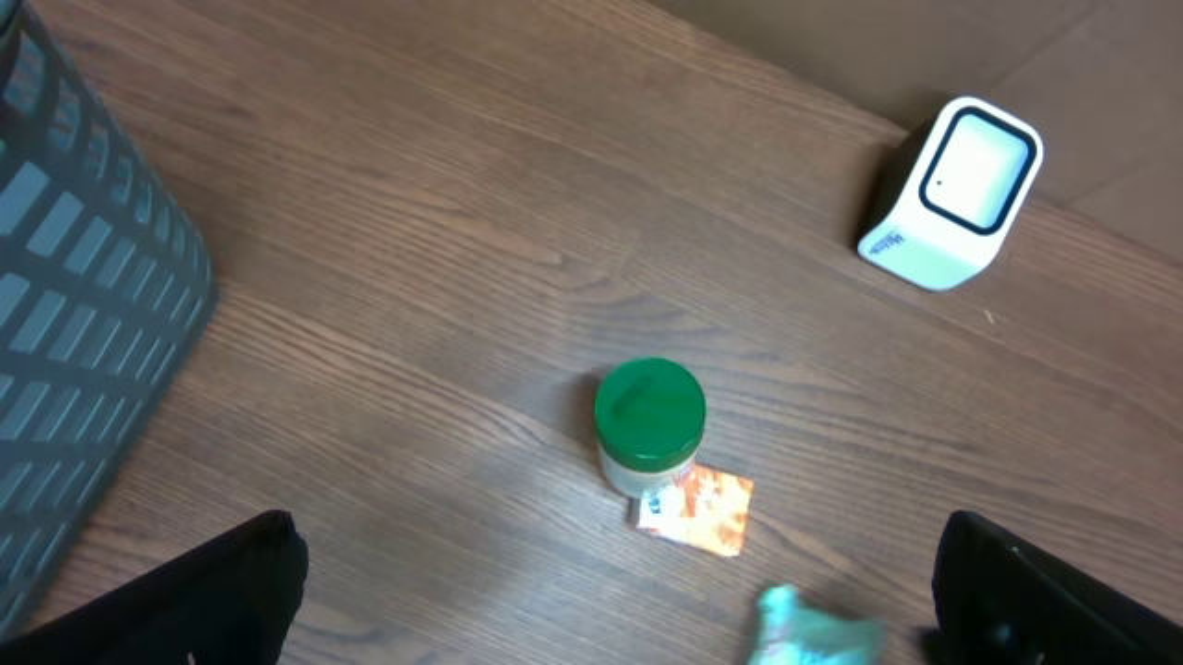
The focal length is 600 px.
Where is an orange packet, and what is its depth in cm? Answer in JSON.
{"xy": [692, 514], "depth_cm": 40.4}
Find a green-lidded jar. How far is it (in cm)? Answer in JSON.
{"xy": [651, 399], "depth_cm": 35.5}
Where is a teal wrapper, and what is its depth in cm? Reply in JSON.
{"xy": [806, 638], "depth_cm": 42.4}
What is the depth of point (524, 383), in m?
0.432
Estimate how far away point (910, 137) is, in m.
0.501
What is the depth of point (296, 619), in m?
0.374
